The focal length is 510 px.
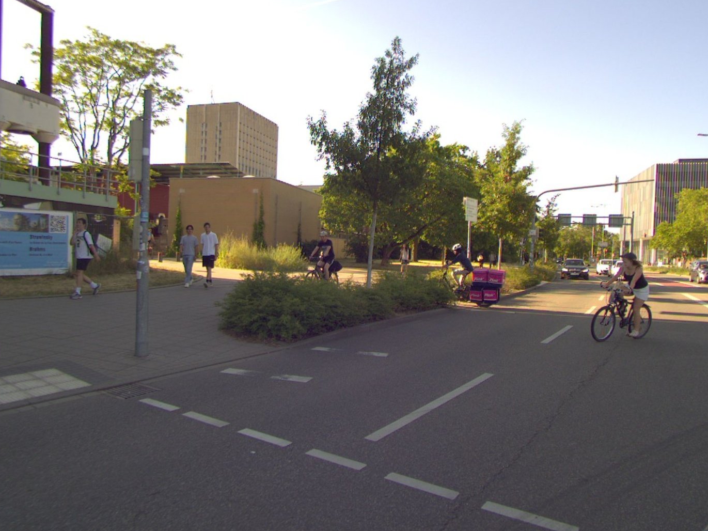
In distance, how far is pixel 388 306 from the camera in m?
11.1

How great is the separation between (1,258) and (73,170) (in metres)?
6.18

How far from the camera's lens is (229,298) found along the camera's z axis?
927cm

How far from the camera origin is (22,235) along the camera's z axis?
13299 mm

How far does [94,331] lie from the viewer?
7.91 meters

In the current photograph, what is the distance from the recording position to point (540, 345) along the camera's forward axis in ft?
28.5

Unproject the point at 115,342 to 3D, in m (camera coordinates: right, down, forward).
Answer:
(-3.51, 1.09, 7.36)

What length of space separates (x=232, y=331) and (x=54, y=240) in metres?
8.58

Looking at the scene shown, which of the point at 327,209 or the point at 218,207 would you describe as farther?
the point at 218,207

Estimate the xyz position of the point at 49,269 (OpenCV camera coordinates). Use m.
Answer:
(-8.58, 0.12, 14.01)

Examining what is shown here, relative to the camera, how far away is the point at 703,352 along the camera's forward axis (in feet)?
27.6

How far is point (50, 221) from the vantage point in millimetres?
13939

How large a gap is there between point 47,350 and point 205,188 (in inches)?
1248

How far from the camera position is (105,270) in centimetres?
1574

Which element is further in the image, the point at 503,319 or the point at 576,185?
the point at 576,185

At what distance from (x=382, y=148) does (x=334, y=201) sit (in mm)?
19854

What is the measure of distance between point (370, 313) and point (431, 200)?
20398 millimetres

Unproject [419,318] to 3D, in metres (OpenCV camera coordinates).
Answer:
(1.48, 1.16, 11.86)

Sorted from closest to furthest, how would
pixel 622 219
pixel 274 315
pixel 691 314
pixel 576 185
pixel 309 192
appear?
pixel 274 315 < pixel 691 314 < pixel 576 185 < pixel 309 192 < pixel 622 219

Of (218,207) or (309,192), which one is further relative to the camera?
(309,192)

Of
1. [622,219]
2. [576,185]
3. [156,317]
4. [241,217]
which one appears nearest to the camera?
[156,317]

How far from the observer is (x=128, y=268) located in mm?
17022

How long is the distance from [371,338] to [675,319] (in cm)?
837
